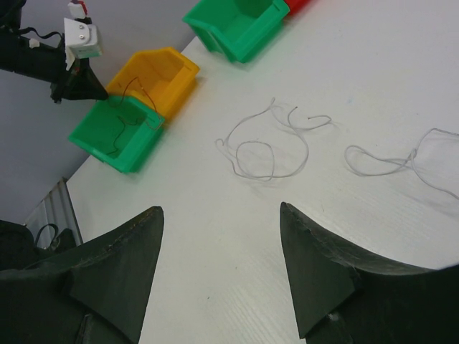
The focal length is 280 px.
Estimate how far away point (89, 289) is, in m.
0.072
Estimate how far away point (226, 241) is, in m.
0.327
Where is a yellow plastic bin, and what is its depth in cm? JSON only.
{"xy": [158, 77], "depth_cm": 62.5}
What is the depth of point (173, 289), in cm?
33.1
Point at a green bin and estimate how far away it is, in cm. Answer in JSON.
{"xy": [120, 130], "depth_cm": 60.3}
